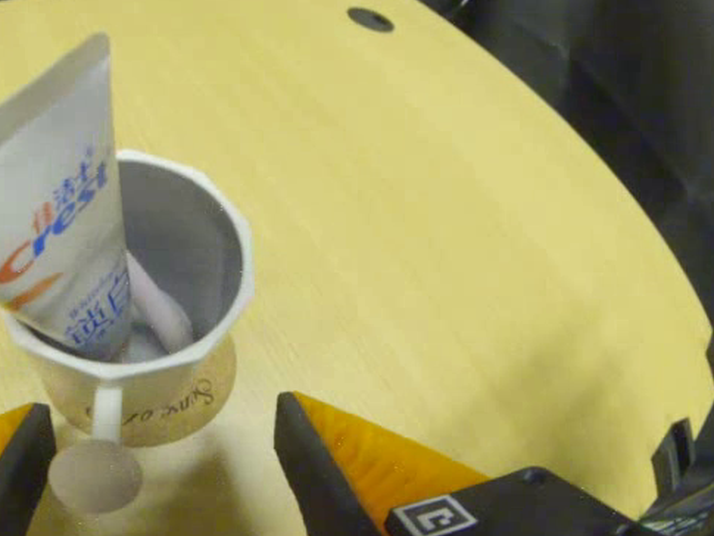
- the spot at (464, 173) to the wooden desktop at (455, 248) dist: 7.8 cm.
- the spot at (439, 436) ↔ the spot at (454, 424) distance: 1.2 cm.
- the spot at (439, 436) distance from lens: 23.8 cm.
